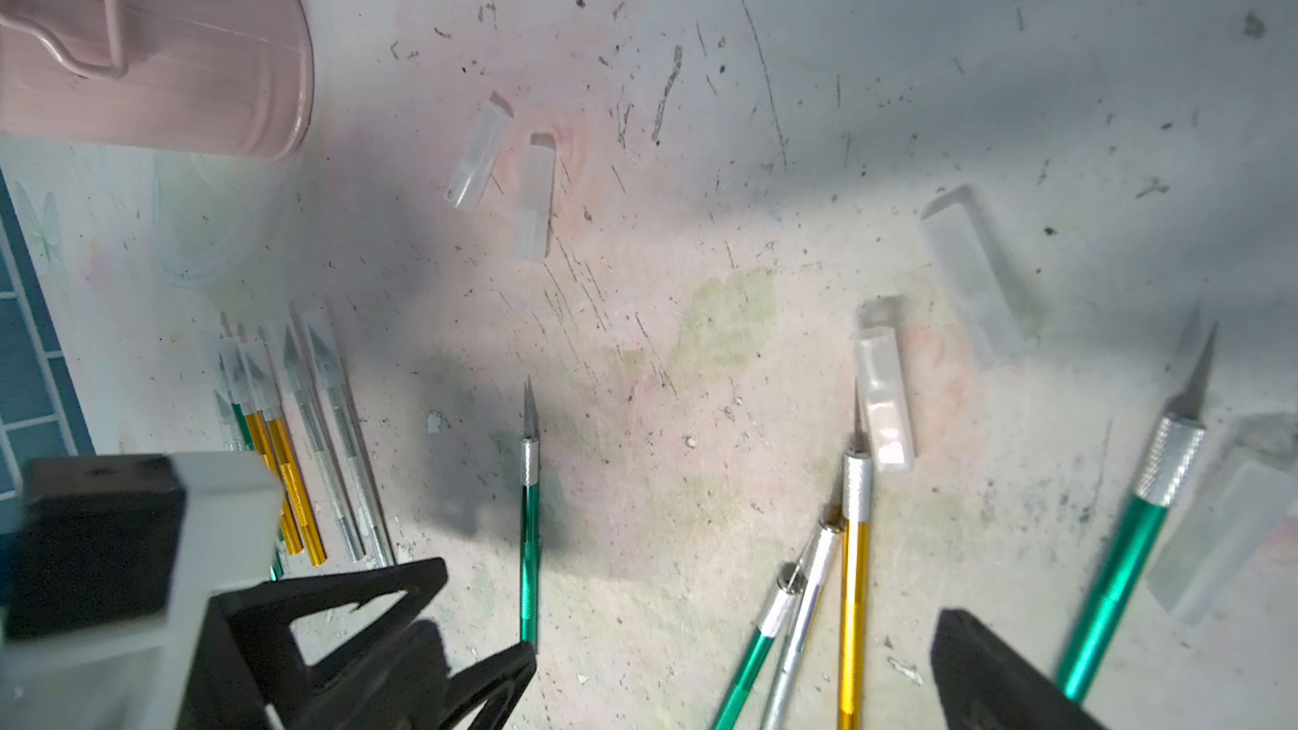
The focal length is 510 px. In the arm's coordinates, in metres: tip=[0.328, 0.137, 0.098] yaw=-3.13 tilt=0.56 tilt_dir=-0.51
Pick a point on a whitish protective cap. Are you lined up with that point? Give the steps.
Whitish protective cap: at (1250, 494)
Where the gripper would land: (804, 462)
Gap right in the image ≈ 0.103 m
Gap up in the image ≈ 0.016 m (measured in the arm's xy plane; from this camera angle, the point appears below the landing spot)
Image right, in the arm's axes = (cos(yaw), sin(yaw)) = (cos(-3.13), sin(-3.13)) = (-1.000, -0.012)
Image up, in the arm's axes = (-sin(yaw), cos(yaw)) = (0.012, -1.000)
Move = gap right · image right + gap up · image up = 0.103 · (-1.000, -0.012) + 0.016 · (0.012, -1.000) = (-0.103, -0.017) m
Goal = tip + move = (0.328, 0.137) + (-0.103, -0.017) = (0.225, 0.120) m
Length of the move = √((-0.103)² + (-0.017)²) = 0.104 m
Lined up (within 0.02 m)? 0.104 ≥ 0.02, so no
